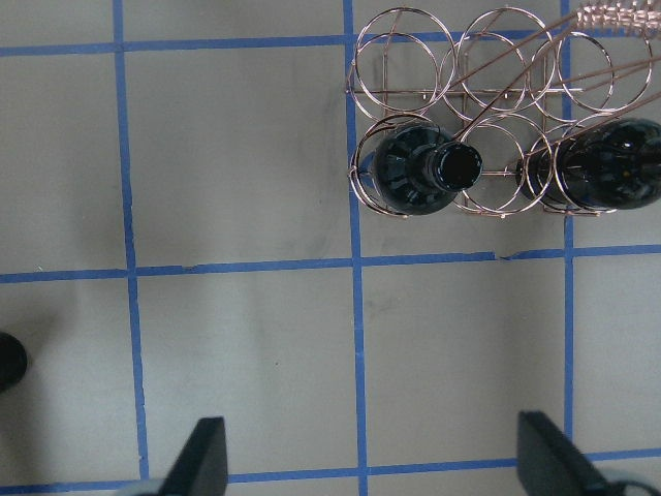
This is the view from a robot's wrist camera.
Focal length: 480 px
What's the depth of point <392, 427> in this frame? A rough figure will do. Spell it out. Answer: Twenty-one inches.
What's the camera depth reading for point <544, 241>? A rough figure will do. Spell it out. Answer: Twenty-one inches.
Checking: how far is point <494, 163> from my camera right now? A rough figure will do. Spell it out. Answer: Twenty-one inches.
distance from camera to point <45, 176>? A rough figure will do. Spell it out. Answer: Twenty inches.
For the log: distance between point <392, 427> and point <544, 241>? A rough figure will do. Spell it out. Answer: Eleven inches.
